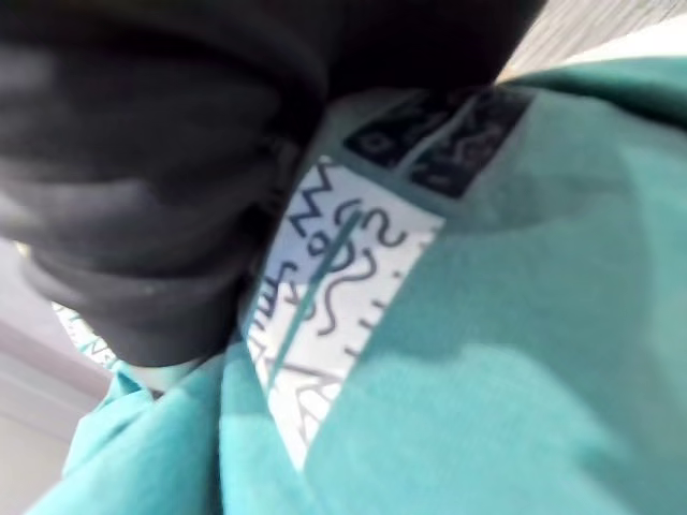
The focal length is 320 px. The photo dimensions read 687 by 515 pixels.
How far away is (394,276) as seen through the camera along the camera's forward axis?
5.6 cm

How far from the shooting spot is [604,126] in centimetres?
5.0

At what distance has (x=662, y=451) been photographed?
0.126 ft

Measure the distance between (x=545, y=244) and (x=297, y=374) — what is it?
4.7cm

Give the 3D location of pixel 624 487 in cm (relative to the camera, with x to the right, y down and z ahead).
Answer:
(3.6, 2.7, 3.9)

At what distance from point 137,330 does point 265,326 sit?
29 millimetres

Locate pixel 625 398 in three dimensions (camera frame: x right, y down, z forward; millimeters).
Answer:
(38, 17, 42)

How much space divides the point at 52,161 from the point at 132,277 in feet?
0.076

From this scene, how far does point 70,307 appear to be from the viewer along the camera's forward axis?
64 millimetres

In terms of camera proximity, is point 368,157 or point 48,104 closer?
point 48,104

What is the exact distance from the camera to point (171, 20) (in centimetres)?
3.7

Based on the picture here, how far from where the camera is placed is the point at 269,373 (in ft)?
0.211

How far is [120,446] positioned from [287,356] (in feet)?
0.116

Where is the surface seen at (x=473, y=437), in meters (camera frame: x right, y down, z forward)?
(0.020, 0.024, 0.047)

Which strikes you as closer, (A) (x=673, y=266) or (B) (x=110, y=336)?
(A) (x=673, y=266)

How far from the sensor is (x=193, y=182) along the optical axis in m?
0.052

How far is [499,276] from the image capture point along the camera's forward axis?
0.167ft

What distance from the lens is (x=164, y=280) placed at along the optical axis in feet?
0.205
